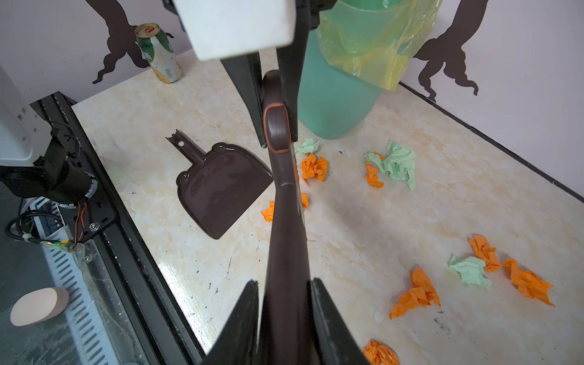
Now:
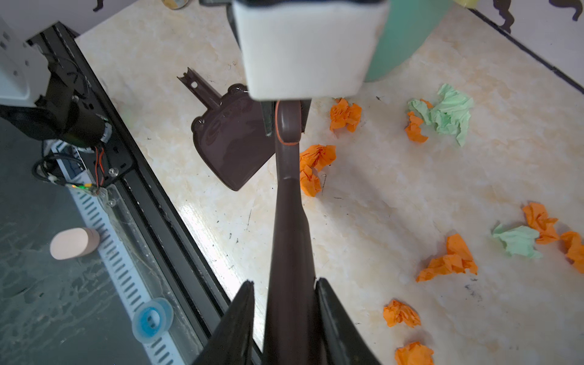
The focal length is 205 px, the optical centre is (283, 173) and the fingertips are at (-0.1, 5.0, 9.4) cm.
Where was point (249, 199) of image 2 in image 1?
[230, 246]
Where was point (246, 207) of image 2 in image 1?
[226, 255]
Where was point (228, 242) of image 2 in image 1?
[208, 292]
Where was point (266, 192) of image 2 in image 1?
[246, 239]
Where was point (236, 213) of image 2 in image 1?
[216, 261]
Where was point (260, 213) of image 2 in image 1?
[240, 260]
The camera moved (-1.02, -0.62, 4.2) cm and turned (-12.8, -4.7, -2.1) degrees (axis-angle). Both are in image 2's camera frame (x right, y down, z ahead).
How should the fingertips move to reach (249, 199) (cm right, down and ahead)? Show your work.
In image 1: (230, 246)
Lens distortion: small
Without the rotation = (230, 246) rotated by (12.8, 4.7, 2.1) degrees = (248, 195)
Parallax in y = 195 - 199 = -4 px, too small to triangulate
Depth ~ 35.1 cm
Right of the camera ~ -5.8 cm
Down from the camera ~ 4.1 cm
From the fingertips = (right, down, depth) - fingertips = (-5.8, 4.1, 35.1) - (-0.1, 5.0, 9.4) = (-5.7, -0.9, 25.7) cm
Is that point where the fingertips would close? no
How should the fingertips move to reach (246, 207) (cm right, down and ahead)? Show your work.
In image 1: (226, 255)
Lens distortion: small
Without the rotation = (226, 255) rotated by (12.8, 4.7, 2.1) degrees = (245, 203)
Parallax in y = 203 - 207 = -4 px, too small to triangulate
Depth ~ 34.7 cm
Right of the camera ~ -6.3 cm
Down from the camera ~ 5.4 cm
From the fingertips = (right, down, depth) - fingertips = (-6.3, 5.4, 34.7) - (-0.1, 5.0, 9.4) = (-6.2, 0.4, 25.3) cm
Is that point where the fingertips would close? no
